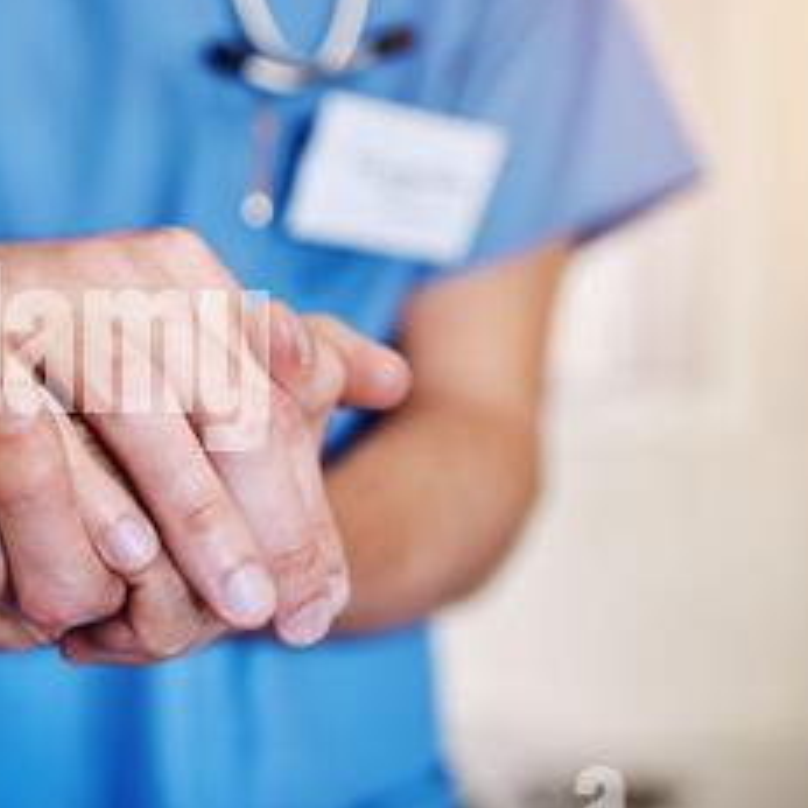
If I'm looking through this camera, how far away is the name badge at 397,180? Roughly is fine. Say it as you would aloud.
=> eight hundred ninety-six millimetres
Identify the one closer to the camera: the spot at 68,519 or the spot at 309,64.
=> the spot at 68,519
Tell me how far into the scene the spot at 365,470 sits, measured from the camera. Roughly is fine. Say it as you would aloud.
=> eight hundred eighty-two millimetres
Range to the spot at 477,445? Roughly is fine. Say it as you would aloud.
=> nine hundred sixteen millimetres
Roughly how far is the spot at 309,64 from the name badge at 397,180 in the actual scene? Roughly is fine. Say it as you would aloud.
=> sixty-two millimetres
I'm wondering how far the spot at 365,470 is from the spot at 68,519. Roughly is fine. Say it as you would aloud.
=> two hundred twenty-three millimetres
